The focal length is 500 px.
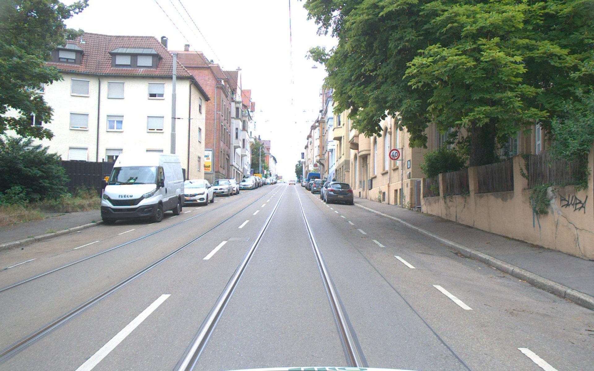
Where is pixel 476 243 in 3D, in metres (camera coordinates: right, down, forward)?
(4.41, 1.47, 12.59)

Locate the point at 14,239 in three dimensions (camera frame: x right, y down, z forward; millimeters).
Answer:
(-7400, 1410, 12872)

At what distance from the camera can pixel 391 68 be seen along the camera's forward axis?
14.1 metres

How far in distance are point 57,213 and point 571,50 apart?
1863 cm

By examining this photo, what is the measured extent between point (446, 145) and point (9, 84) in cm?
1533

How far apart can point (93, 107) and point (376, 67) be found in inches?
1325

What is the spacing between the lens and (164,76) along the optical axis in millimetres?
43547

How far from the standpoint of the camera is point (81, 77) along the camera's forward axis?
43.4 metres

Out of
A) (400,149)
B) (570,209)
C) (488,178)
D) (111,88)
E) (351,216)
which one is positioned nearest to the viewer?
(570,209)

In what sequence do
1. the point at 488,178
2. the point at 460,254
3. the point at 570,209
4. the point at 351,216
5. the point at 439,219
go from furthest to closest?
the point at 351,216 → the point at 439,219 → the point at 488,178 → the point at 460,254 → the point at 570,209

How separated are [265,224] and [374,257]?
755 centimetres

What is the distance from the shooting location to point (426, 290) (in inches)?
290

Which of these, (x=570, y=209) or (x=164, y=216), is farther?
(x=164, y=216)

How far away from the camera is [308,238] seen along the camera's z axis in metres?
13.4

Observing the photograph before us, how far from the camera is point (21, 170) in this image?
66.7 feet

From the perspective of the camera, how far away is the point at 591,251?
9858 mm

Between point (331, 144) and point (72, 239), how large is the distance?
5823 cm

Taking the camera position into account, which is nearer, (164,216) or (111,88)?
(164,216)

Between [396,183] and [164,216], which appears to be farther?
[396,183]

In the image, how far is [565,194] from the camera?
1076 centimetres

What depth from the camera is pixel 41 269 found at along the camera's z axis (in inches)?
326

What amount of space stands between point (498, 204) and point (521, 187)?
4.85 ft

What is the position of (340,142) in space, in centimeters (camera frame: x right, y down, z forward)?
(468, -458, 5987)
